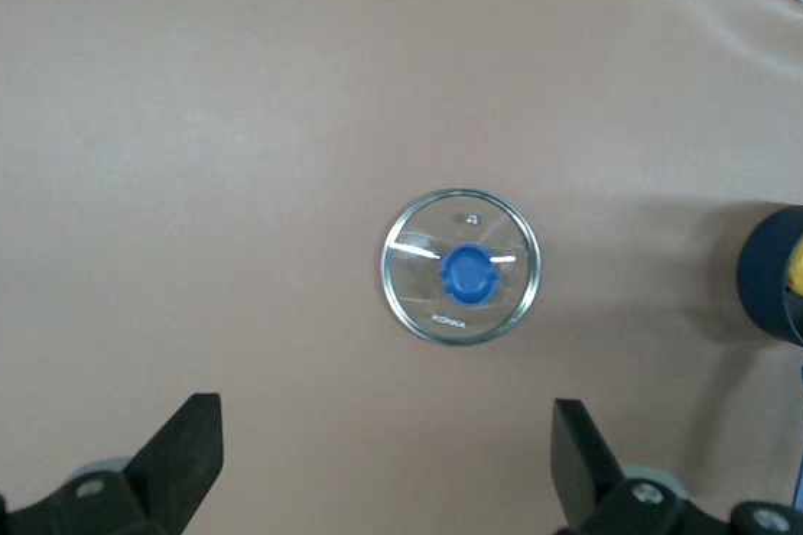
(1) How wide must the gripper open to fit around the lid at (461, 268)?
Solution: Something like 17.3cm.
(2) The pot at (764, 300) — depth?
Solution: Depth: 59.3cm.
(3) Distance between the pot at (764, 300) and the lid at (461, 268) please
Solution: The distance is about 33.0cm.
